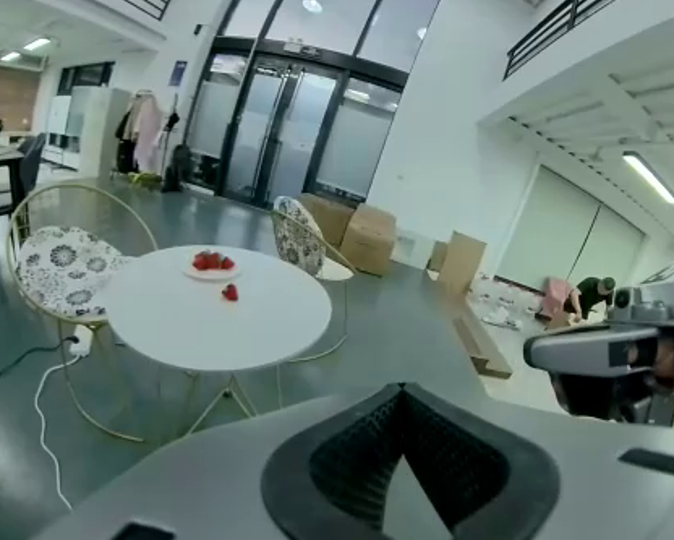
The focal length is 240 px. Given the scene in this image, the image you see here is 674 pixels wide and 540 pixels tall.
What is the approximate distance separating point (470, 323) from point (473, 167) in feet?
7.63

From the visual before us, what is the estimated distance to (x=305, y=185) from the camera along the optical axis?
12.815ft

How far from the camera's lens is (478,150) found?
3.01 meters

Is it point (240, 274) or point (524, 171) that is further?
point (524, 171)

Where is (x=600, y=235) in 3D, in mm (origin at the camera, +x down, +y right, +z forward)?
(-674, 5003, 3014)

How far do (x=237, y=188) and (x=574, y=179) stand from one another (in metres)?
5.83

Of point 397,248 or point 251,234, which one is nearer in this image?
point 251,234

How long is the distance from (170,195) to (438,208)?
4.15m

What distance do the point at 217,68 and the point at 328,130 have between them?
2.38 metres

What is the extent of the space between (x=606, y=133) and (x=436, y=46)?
2.65 meters

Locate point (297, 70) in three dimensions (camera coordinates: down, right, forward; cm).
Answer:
(-314.2, -78.0, 334.4)

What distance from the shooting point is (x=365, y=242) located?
263.6 cm

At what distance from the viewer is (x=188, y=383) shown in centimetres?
99.7

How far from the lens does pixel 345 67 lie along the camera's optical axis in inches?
124.50

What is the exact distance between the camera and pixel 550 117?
2.02 metres

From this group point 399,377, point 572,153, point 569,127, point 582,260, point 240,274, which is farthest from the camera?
point 582,260

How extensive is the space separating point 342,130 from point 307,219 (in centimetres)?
321.0

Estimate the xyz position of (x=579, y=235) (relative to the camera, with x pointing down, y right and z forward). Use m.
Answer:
(-0.644, 4.397, 3.116)

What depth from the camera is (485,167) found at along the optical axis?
307.3 centimetres

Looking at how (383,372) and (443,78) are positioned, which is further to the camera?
(443,78)

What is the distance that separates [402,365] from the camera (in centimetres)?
147.0

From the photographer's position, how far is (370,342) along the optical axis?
5.296 feet

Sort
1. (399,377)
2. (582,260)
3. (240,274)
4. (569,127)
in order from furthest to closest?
(582,260)
(569,127)
(399,377)
(240,274)
